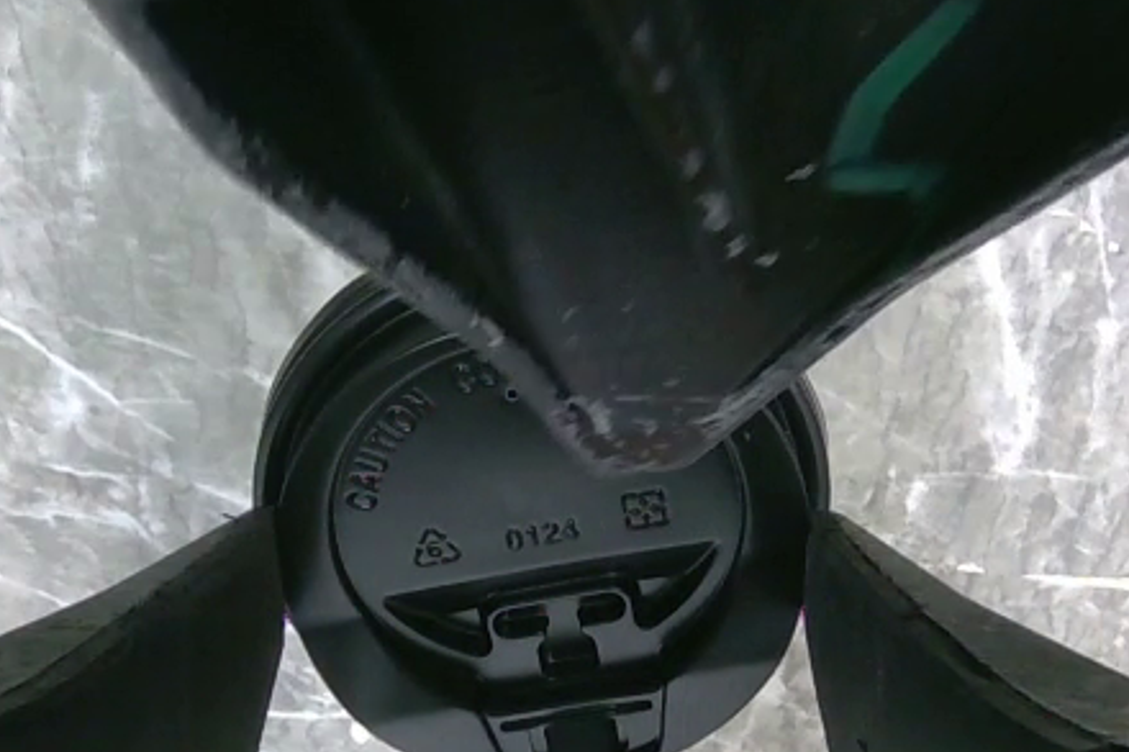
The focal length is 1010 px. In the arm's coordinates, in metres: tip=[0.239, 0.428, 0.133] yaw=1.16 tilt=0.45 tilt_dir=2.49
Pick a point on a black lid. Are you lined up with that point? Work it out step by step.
Black lid: pixel (527, 617)
Spot straight below the gripper: (542, 530)
Gap right in the image ~ -0.003 m
Gap up in the image ~ -0.011 m
Image right, in the arm's axes = (cos(yaw), sin(yaw)) = (cos(1.16), sin(1.16)) = (0.399, 0.917)
Image up, in the arm's axes = (-sin(yaw), cos(yaw)) = (-0.917, 0.399)
Move = gap right * image right + gap up * image up = -0.003 * (0.399, 0.917) + (-0.011) * (-0.917, 0.399) = (0.009, -0.007) m
New position = tip + move = (0.239, 0.428) + (0.009, -0.007) = (0.248, 0.421) m
Distance to move = sqrt(0.009**2 + (-0.007)**2) = 0.011 m
Lined up (within 0.02 m)? 0.011 < 0.02, so yes
